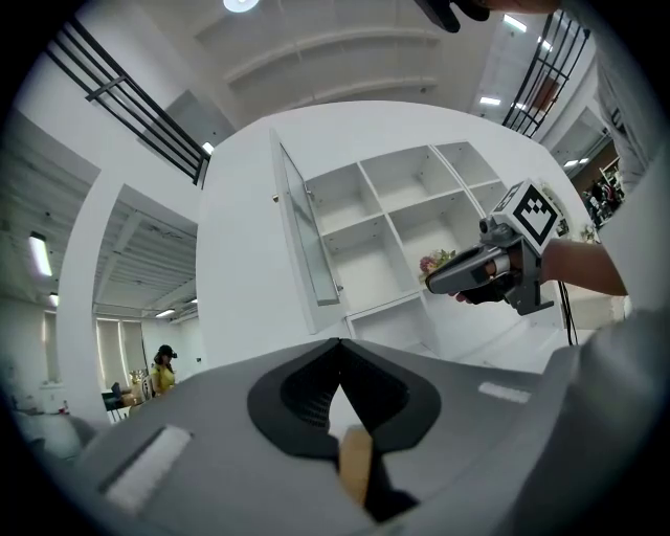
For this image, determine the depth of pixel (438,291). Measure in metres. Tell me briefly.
Pixel (438,291) sits 0.194 m from the camera.
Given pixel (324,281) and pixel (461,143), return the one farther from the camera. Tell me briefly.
Of pixel (324,281) and pixel (461,143), the one with the larger depth is pixel (461,143).
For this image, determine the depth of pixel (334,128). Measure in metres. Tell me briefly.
The distance from the camera to pixel (334,128) is 1.088 m.
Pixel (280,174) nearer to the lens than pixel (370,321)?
Yes.
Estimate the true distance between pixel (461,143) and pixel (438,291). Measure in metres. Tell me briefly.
Taking depth into account, pixel (461,143) and pixel (438,291) are 0.992 m apart.
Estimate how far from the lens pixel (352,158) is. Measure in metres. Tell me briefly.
Pixel (352,158) lies at roughly 0.966 m from the camera.
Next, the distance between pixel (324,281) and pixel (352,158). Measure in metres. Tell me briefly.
Straight-line distance, pixel (324,281) to pixel (352,158): 0.963 m.
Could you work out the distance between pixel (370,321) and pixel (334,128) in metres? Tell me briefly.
A string stretched from pixel (370,321) to pixel (334,128) would measure 1.490 m.
